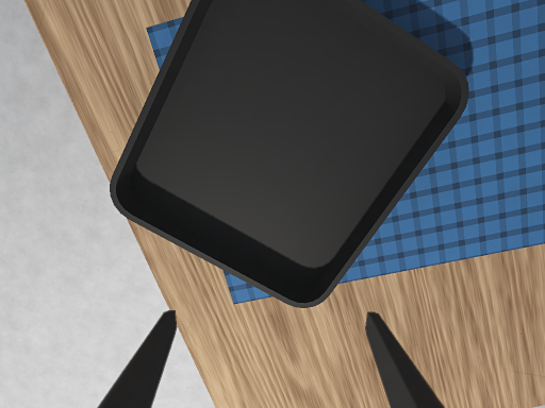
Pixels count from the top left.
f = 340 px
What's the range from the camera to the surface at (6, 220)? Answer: 1.139 metres
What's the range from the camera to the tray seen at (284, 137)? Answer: 0.353 metres
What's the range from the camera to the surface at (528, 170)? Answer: 0.356 metres
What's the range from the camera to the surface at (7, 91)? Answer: 1.018 metres
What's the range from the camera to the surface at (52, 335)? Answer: 1.266 metres
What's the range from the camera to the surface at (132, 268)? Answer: 1.173 metres
